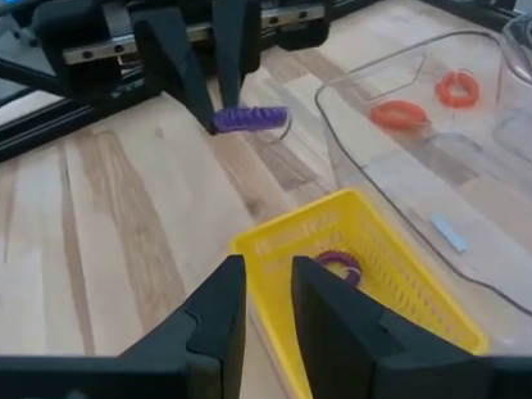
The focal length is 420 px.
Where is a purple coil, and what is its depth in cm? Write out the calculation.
Position in the image: (245, 118)
Opposite edges: (214, 120), (287, 117)
Size in pixels = √((287 - 214)² + (120 - 117)²) = 73 px
True size ≈ 3.6 cm
Depth = focal length · true size / size in pixels = 420 · 3.6 / 73 = 20.7 cm
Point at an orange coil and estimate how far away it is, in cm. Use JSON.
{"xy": [459, 80], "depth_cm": 48.0}
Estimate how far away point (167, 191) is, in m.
0.47
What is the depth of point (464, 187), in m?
0.38
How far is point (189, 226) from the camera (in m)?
0.43
